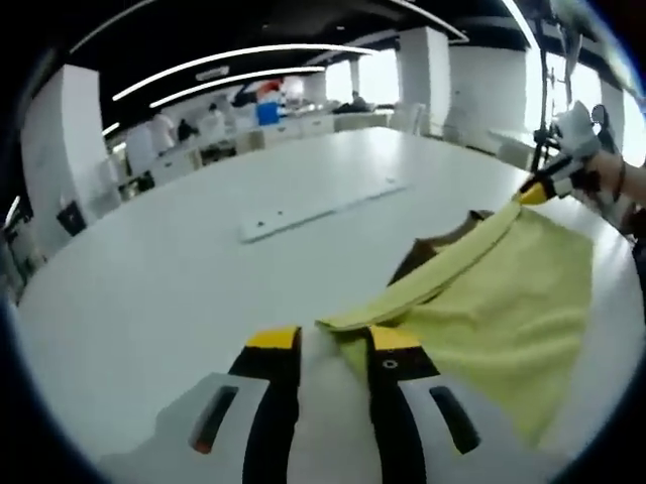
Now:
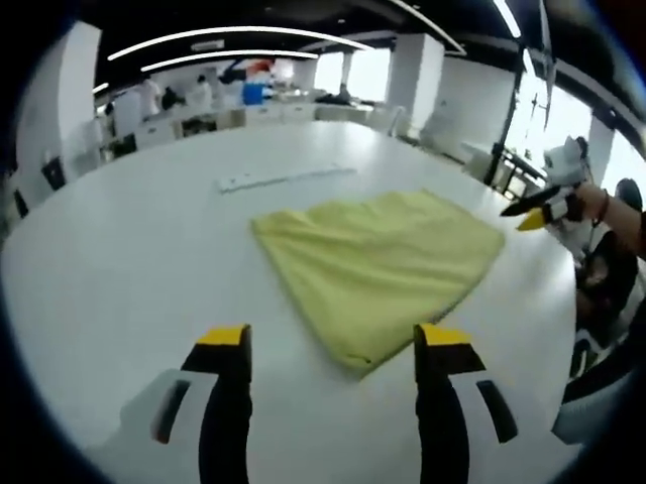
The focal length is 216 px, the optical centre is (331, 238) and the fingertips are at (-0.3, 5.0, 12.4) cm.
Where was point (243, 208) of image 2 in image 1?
[276, 253]
